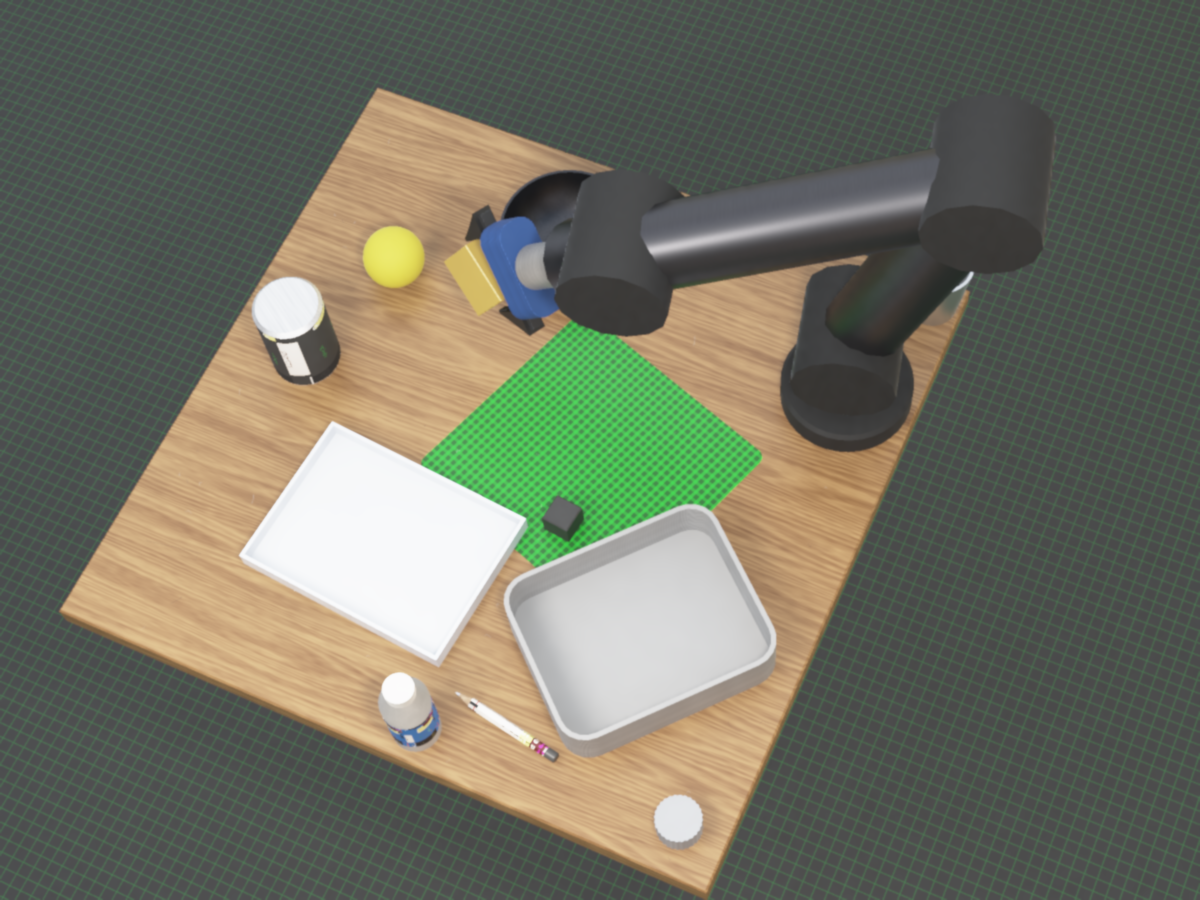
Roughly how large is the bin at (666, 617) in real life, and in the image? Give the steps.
Physical span ≈ 23.2 cm
Opposite edges: (533, 677), (748, 581)
Apparent span = √((748 - 533)² + (677 - 581)²) = 235 px
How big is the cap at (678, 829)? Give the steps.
Physical span ≈ 5.0 cm
Opposite edges: (678, 795), (678, 849)
Apparent span = 849 - 795 = 54 px
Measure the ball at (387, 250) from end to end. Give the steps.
Physical span ≈ 6.5 cm
Opposite edges: (372, 235), (415, 278)
Apparent span = √((415 - 372)² + (278 - 235)²) = 61 px
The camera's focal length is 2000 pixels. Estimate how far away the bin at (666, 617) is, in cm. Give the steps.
Depth = focal length × physical span / apparent span = 2000 × 23.2 / 235 = 197.4 cm
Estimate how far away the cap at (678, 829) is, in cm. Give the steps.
Depth = focal length × physical span / apparent span = 2000 × 5.0 / 54 = 185.2 cm
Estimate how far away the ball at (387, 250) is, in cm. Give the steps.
Depth = focal length × physical span / apparent span = 2000 × 6.5 / 61 = 213.1 cm
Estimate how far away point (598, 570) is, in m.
2.023
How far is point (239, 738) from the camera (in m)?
2.949
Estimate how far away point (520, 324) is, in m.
1.995
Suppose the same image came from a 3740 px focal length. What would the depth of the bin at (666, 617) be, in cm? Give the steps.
Depth = focal length × physical span / apparent span = 3740 × 23.2 / 235 = 369.2 cm
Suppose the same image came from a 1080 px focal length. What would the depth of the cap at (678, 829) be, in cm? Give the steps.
Depth = focal length × physical span / apparent span = 1080 × 5.0 / 54 = 100.0 cm
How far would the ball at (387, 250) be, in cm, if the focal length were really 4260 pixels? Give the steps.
Depth = focal length × physical span / apparent span = 4260 × 6.5 / 61 = 453.9 cm
